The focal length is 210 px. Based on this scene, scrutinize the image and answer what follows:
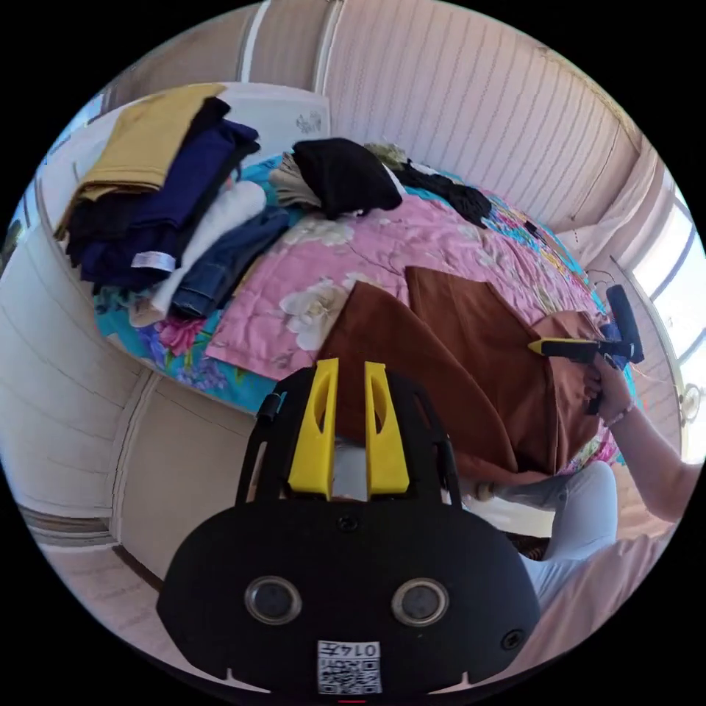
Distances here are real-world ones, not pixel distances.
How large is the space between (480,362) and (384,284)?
222 mm

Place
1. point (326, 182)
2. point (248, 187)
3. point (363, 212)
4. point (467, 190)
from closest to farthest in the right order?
point (248, 187) < point (326, 182) < point (363, 212) < point (467, 190)

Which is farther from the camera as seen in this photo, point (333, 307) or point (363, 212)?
point (363, 212)

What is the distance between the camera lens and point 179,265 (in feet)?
0.630

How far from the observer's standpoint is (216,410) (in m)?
0.774

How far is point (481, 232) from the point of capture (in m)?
0.608

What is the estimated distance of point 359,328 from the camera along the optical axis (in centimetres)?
30.7

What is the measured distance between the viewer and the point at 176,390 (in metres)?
0.772

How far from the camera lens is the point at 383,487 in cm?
6.0

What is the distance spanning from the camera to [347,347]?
0.970ft

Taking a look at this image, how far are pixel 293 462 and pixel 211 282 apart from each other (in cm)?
34.3

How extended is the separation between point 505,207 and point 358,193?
5.026 feet

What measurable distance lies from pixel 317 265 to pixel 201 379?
0.978 ft

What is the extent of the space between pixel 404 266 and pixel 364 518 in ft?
1.450

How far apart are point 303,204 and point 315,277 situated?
34.6 cm

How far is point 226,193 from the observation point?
250 mm

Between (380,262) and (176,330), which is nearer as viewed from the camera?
(176,330)

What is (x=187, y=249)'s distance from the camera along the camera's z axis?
0.206 meters

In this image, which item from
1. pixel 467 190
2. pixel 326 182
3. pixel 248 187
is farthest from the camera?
pixel 467 190

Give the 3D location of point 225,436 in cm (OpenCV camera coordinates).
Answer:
(-54.2, 32.0, 73.7)

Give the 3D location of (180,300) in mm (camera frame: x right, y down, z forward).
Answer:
(-274, -94, 249)

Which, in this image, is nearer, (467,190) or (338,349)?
(338,349)

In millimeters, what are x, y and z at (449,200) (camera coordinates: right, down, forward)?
(439, -734, 725)
